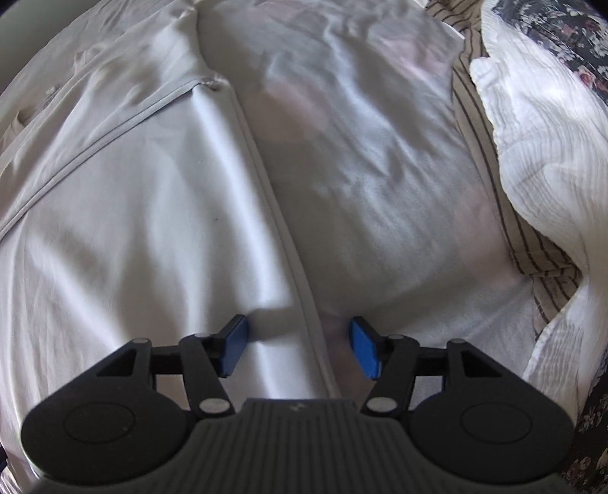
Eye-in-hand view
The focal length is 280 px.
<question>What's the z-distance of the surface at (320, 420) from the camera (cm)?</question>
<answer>about 5.2 cm</answer>
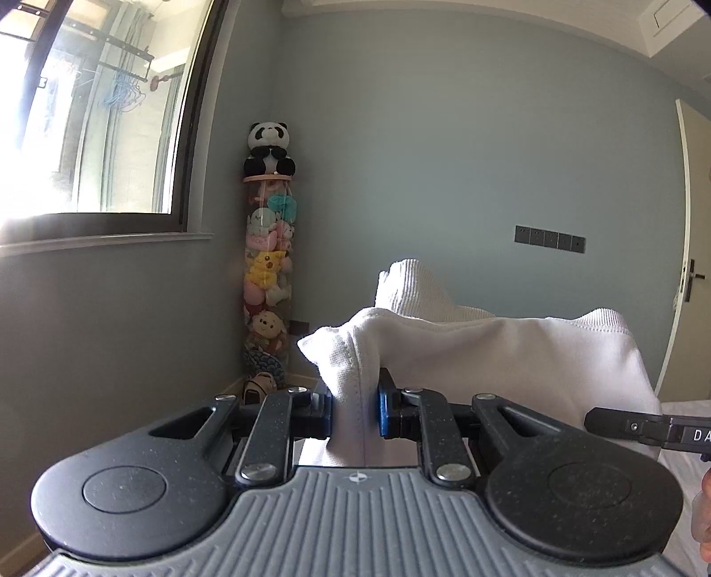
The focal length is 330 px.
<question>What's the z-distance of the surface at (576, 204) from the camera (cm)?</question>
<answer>about 142.5 cm</answer>
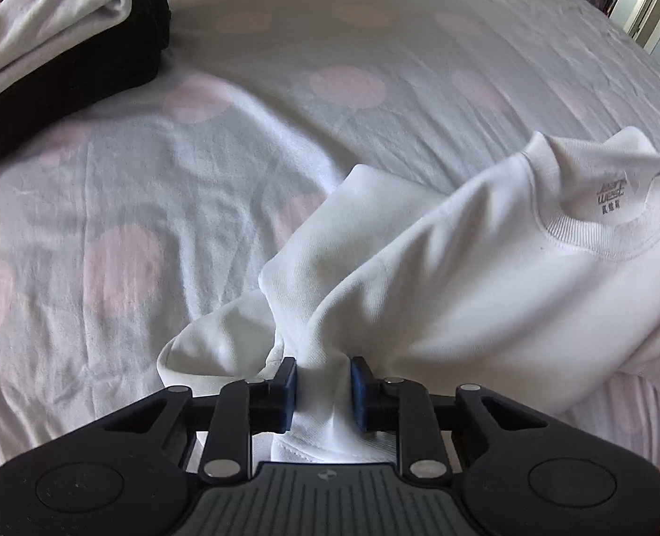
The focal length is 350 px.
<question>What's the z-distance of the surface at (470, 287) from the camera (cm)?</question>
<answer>about 15.1 cm</answer>
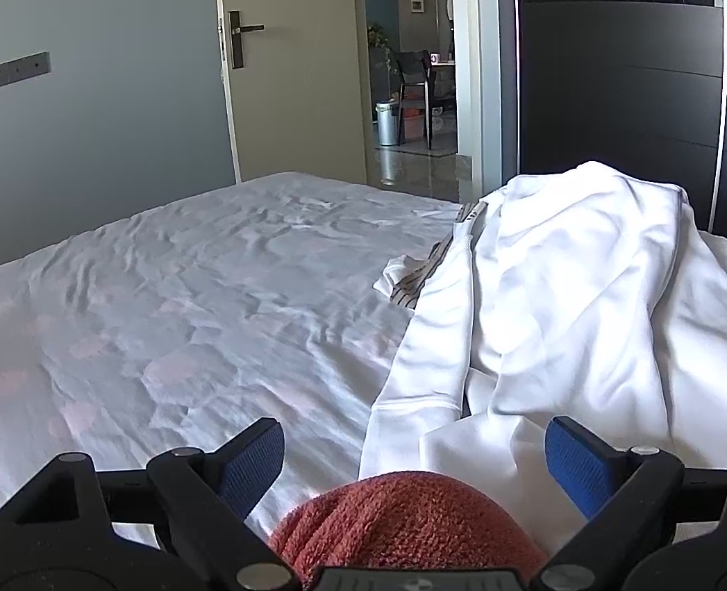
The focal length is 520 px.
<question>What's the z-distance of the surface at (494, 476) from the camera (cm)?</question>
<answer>about 35.0 cm</answer>
